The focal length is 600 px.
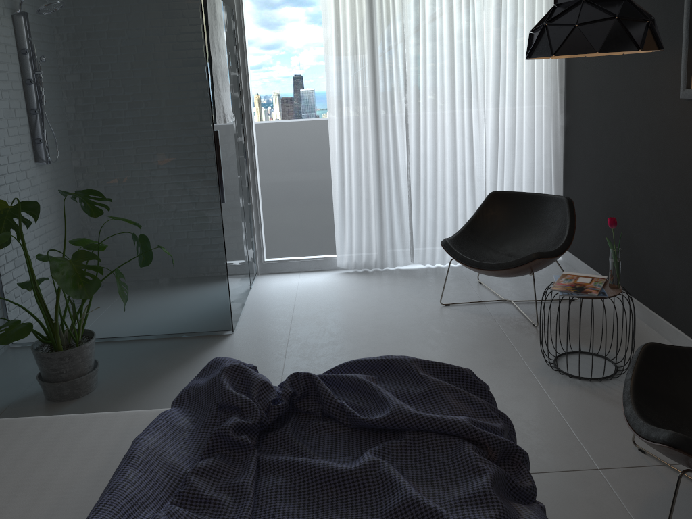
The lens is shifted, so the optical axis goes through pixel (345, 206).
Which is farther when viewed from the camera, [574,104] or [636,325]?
[574,104]

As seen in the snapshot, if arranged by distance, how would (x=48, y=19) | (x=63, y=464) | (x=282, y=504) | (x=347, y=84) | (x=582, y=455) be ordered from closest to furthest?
(x=282, y=504), (x=63, y=464), (x=582, y=455), (x=48, y=19), (x=347, y=84)

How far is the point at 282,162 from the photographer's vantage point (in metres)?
4.82

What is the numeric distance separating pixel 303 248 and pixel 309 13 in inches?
73.8

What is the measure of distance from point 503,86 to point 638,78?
4.03ft

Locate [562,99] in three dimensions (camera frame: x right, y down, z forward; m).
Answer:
(1.68, -0.83, 4.63)

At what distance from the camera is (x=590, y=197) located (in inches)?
168

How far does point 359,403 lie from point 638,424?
916 mm

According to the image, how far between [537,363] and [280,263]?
7.83 ft

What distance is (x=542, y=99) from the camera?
464 cm

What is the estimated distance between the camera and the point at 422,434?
157cm

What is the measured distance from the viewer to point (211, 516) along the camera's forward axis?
1414 mm

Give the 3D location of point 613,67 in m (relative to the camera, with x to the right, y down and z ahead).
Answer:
(1.71, -0.89, 3.80)

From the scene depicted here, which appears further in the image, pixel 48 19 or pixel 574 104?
pixel 574 104

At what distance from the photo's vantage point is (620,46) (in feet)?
8.22

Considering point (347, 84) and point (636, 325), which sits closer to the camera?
point (636, 325)

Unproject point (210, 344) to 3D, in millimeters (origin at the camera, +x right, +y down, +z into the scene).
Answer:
(-821, 840, 3615)

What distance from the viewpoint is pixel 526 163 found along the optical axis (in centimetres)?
476

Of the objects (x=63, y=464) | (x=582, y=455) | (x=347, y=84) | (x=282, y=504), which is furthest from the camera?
(x=347, y=84)

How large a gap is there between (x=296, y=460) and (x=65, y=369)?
1952 mm

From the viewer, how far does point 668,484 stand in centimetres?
218

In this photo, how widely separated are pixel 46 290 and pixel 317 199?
2.09m

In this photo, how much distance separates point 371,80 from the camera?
4.59 m
